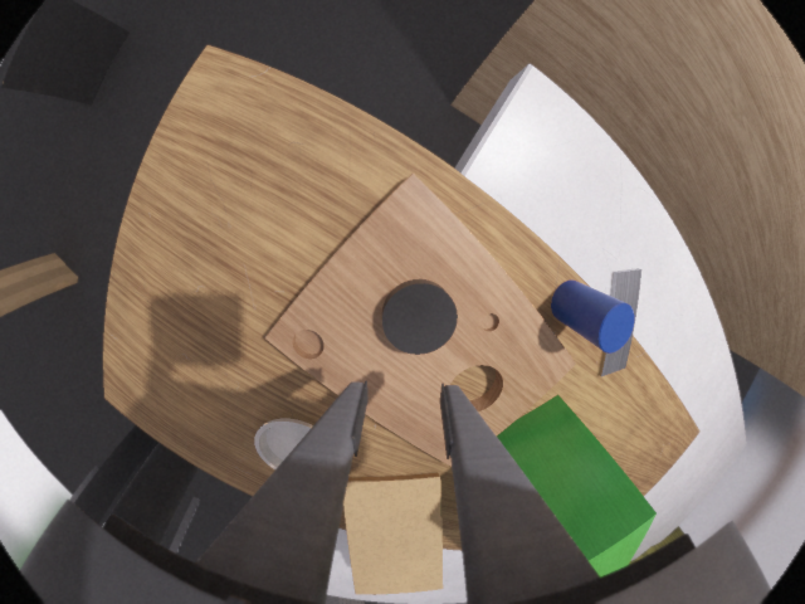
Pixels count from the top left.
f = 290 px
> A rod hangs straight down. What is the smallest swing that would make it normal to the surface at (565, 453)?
About 90°.
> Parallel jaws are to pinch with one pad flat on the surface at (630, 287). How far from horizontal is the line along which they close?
About 90°.
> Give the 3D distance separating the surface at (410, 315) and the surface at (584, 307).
About 3.2 in.
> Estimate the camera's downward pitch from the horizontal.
About 72°.
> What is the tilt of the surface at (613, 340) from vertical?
About 90°.
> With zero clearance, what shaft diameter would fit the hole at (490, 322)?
About 0.4 in.
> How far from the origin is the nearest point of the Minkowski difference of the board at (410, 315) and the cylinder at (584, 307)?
About 0.3 in.
